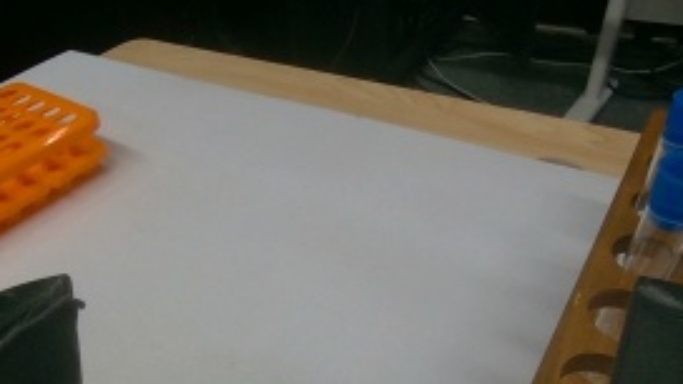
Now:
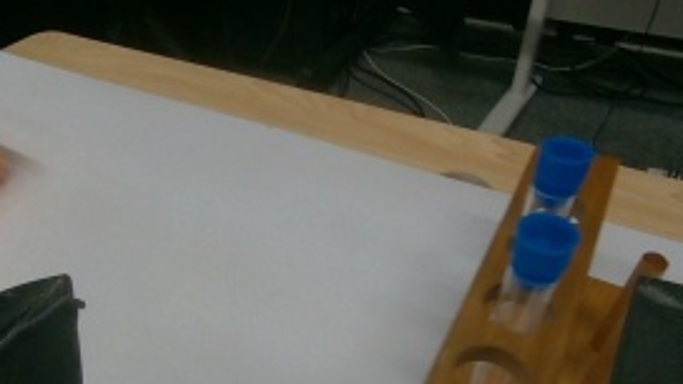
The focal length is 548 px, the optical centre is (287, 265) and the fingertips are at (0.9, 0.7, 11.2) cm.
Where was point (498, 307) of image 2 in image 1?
[629, 259]
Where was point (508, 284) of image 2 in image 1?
[639, 234]
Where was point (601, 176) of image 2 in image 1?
out of view
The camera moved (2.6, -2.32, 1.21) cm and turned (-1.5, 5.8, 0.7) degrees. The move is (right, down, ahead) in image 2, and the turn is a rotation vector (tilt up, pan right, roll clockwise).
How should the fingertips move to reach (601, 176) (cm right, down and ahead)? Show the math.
Same point in image 1: out of view, so can't triangulate
Depth by eye ≈ 22.8 cm
Right of the camera = (x − centre x) × depth ÷ focal length = (601 − 287) × 22.8 ÷ 548 = 13.1 cm
Down from the camera = (y − centre y) × depth ÷ focal length = (176 − 265) × 22.8 ÷ 548 = -3.7 cm
Offset = (right, down, depth) − fingertips = (13.1, -3.7, 22.8) − (0.9, 0.7, 11.2) = (12.2, -4.4, 11.6) cm
Is that point where the fingertips would close? no
